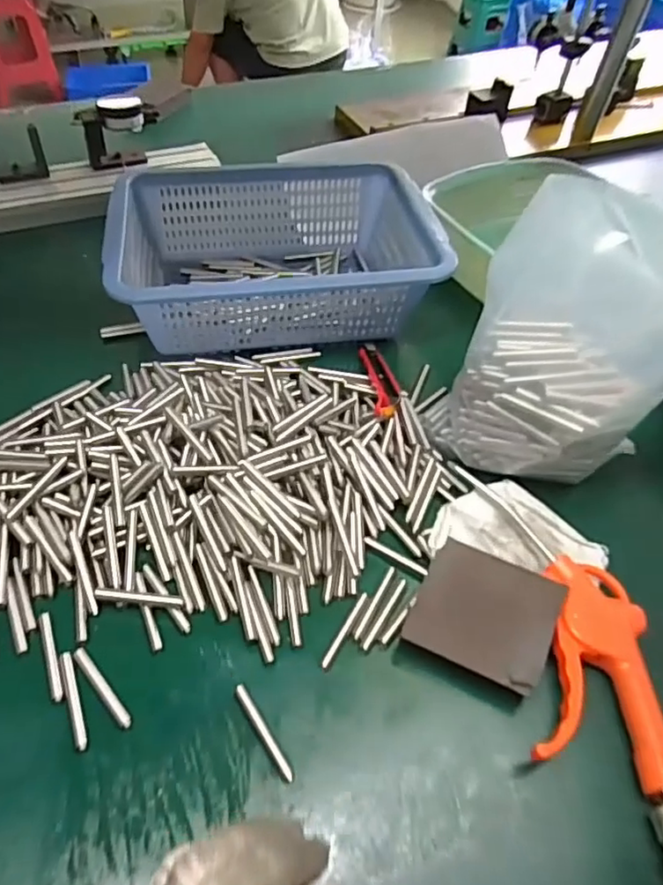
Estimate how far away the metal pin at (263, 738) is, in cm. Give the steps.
Edges: (236, 685), (292, 782)
Physical span ≈ 6.5 cm
Span in the image = √((292 - 236)² + (782 - 685)²) = 112 px
Focal length ≈ 590 px
Distance from the camera = focal length × physical span / span in the image = 590 × 6.5 / 112 = 34.2 cm
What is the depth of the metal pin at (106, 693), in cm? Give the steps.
Edges: (75, 649), (129, 728)
Physical span ≈ 5.7 cm
Span in the image = √((129 - 75)² + (728 - 649)²) = 96 px
Distance from the camera = focal length × physical span / span in the image = 590 × 5.7 / 96 = 35.0 cm
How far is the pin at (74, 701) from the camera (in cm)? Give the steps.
Edges: (64, 652), (83, 751)
Physical span ≈ 6.0 cm
Span in the image = √((83 - 64)² + (751 - 652)²) = 101 px
Distance from the camera = focal length × physical span / span in the image = 590 × 6.0 / 101 = 35.0 cm
